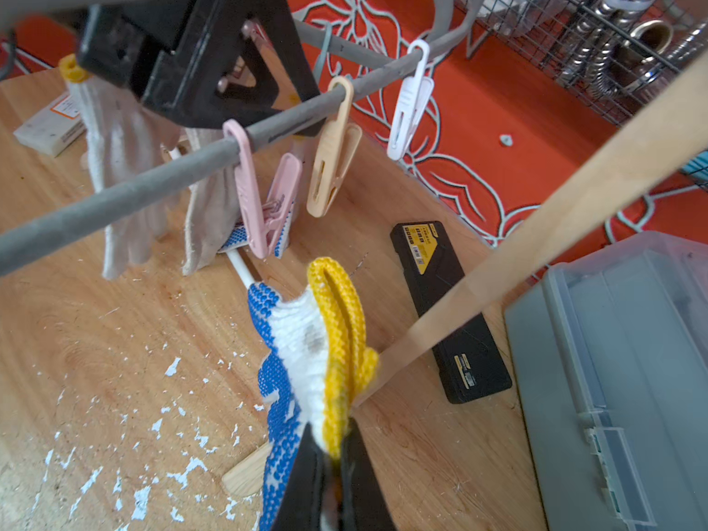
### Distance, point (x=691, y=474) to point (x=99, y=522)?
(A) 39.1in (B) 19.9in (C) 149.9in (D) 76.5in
B

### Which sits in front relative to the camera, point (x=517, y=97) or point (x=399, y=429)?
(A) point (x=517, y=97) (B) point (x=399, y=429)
B

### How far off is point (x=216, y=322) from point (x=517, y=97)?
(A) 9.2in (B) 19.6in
B

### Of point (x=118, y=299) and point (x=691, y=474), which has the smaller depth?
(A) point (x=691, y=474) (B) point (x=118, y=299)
A

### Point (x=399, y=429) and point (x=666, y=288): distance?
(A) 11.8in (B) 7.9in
A

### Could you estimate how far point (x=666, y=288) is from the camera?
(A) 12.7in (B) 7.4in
A

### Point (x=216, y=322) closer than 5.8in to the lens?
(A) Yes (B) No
B

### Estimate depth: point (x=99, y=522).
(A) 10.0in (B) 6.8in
A

